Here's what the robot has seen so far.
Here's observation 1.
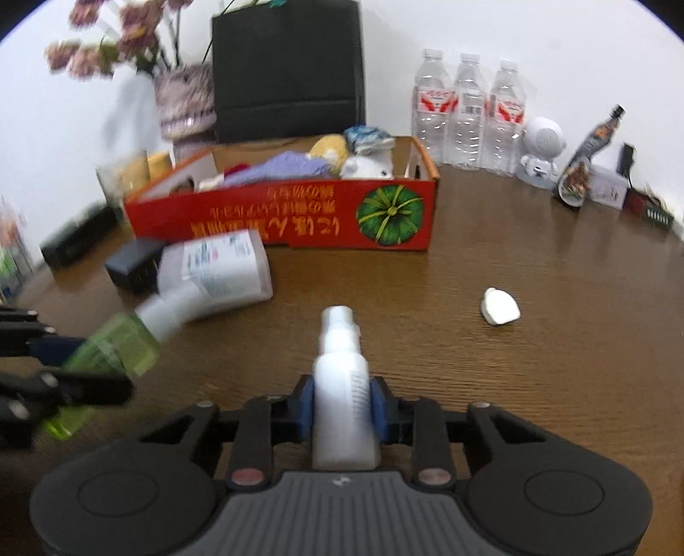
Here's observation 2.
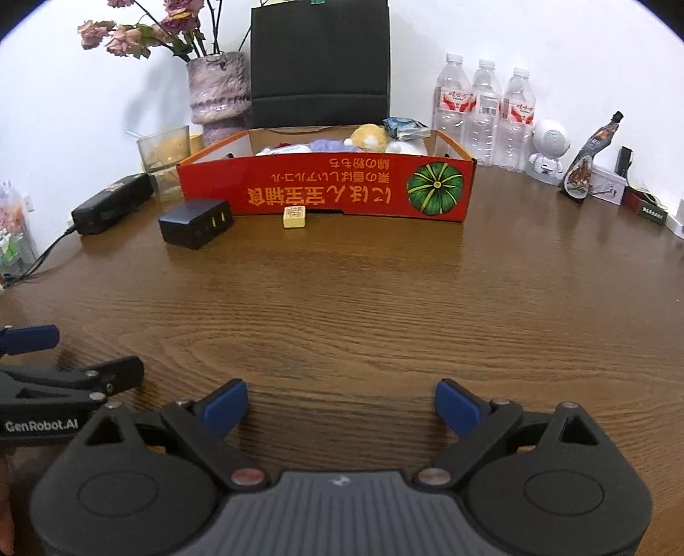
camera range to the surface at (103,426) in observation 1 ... 15.3 cm
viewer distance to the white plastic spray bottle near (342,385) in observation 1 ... 12.1 cm
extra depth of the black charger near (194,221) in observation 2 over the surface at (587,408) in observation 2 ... 12.7 cm
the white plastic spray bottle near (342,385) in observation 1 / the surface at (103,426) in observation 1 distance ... 16.7 cm
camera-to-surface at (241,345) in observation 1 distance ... 20.7 cm
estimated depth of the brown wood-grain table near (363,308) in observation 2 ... 21.2 cm
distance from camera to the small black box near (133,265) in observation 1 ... 24.2 cm
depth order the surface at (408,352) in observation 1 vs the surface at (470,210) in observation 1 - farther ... The surface at (470,210) in observation 1
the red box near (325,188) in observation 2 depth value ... 30.8 cm
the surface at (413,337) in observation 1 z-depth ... 20.7 cm
